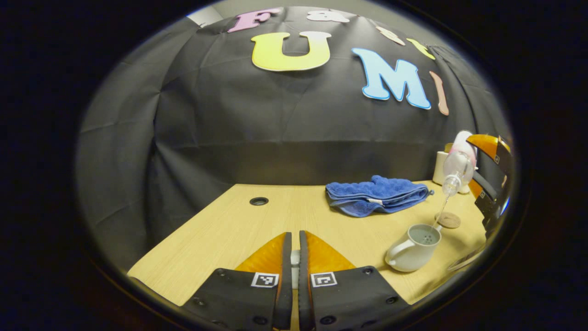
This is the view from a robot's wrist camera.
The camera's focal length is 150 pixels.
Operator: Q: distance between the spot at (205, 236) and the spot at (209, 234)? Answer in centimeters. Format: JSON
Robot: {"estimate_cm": 1.1}
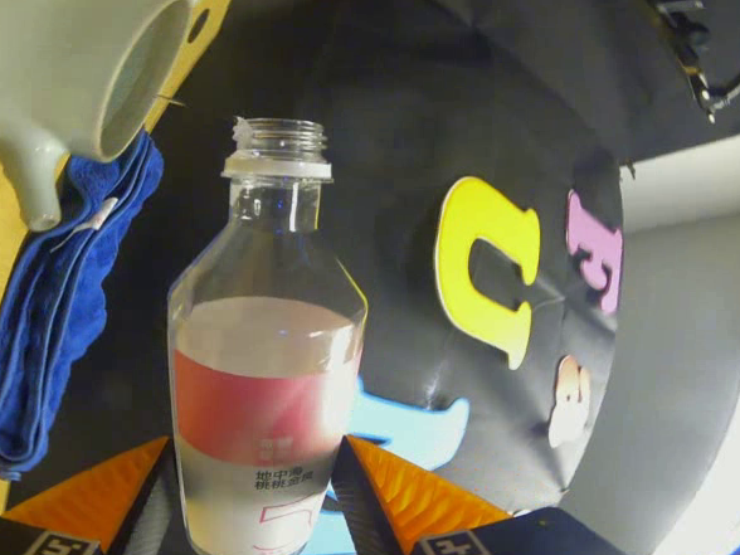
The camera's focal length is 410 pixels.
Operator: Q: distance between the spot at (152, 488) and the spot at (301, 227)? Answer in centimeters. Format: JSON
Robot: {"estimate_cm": 10.0}
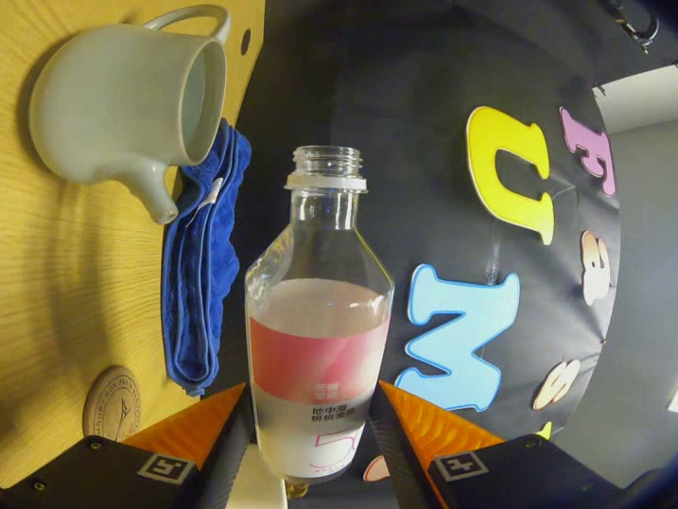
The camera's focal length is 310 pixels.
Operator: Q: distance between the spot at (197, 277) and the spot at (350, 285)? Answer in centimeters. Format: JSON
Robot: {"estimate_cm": 23.5}
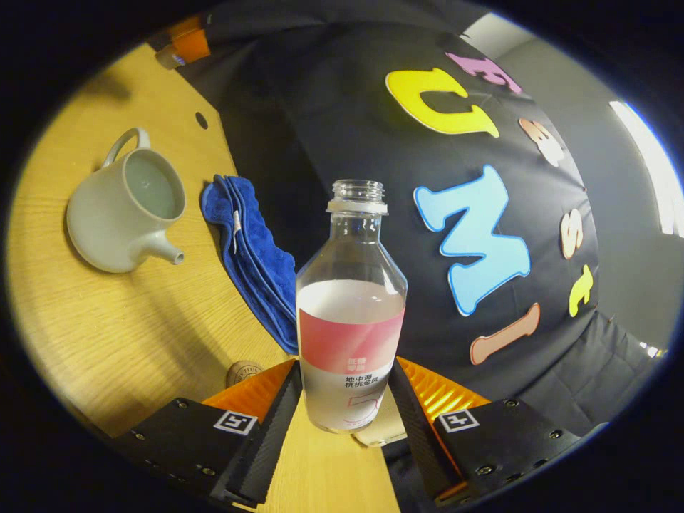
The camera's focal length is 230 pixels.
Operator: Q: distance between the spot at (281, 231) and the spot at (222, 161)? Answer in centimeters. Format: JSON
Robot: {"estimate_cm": 24.9}
